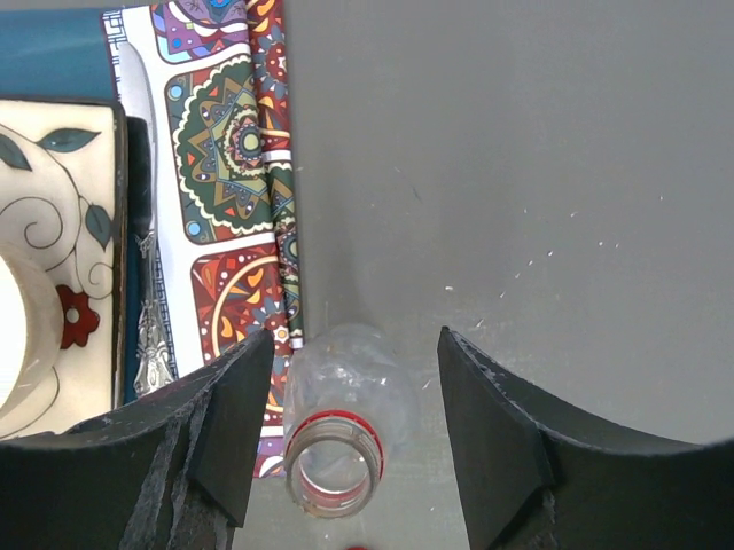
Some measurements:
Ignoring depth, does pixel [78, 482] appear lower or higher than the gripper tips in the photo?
lower
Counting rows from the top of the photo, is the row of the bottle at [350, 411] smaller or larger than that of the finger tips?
larger
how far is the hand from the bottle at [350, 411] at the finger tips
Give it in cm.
2.3 cm
